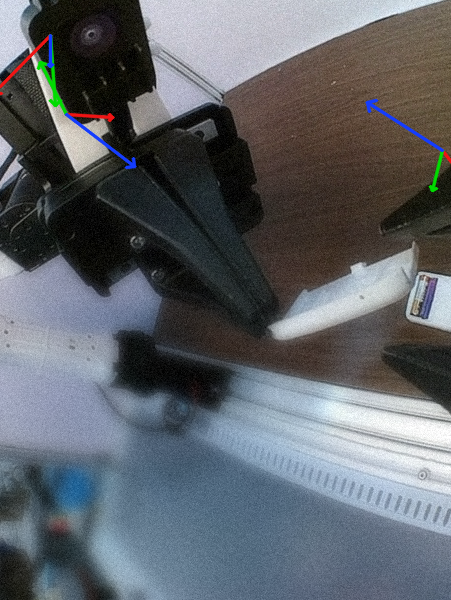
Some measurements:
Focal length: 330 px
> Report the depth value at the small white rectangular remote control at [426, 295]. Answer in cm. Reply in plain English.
Maybe 30.7cm.
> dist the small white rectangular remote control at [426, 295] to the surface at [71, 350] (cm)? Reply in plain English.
About 42.2cm, straight-line.
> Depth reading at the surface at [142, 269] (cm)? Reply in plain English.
About 14.7cm.
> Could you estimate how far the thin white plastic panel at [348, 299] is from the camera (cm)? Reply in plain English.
Around 8.0cm.
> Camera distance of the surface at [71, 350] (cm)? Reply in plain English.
38.9cm, roughly.
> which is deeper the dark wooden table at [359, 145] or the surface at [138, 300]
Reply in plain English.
The surface at [138, 300] is further.
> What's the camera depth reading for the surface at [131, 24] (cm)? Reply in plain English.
About 7.6cm from the camera.
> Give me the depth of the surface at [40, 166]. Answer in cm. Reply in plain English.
That's 17.6cm.
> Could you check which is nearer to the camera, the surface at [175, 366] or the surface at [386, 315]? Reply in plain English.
Pretty sure it's the surface at [386, 315].
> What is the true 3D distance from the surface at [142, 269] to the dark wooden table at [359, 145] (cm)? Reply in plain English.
Roughly 42.8cm in a straight line.
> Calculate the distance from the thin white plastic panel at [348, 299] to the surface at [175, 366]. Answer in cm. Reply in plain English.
approx 46.1cm
